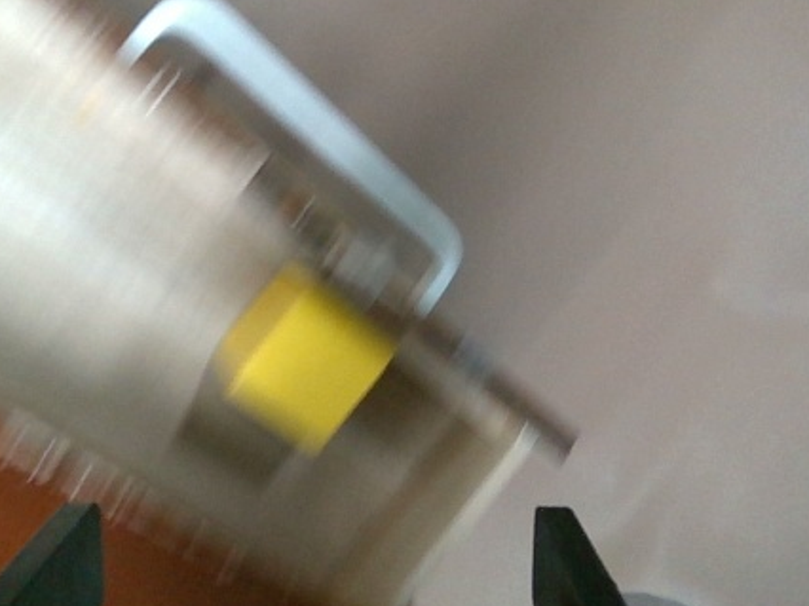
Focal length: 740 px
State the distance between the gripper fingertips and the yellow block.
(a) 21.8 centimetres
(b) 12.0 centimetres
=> (b)
